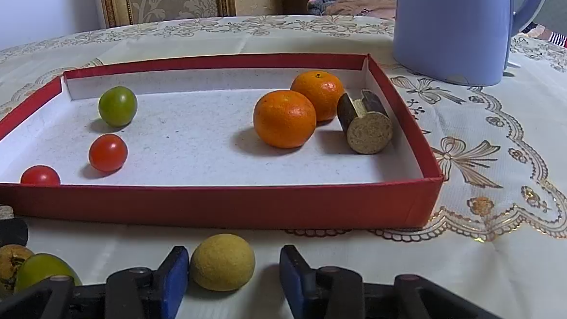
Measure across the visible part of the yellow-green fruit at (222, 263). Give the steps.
Physical span ≈ 2.4 cm
Opposite edges: (222, 233), (222, 291)
Span in the image = 291 - 233 = 58 px
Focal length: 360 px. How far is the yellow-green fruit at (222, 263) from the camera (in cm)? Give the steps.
Distance = focal length · physical span / span in the image = 360 · 2.4 / 58 = 14.9 cm
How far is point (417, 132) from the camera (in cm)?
19.8
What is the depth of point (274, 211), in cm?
17.6
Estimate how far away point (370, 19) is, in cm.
57.5
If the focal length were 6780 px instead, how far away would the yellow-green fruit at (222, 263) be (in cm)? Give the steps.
Distance = focal length · physical span / span in the image = 6780 · 2.4 / 58 = 280.6 cm
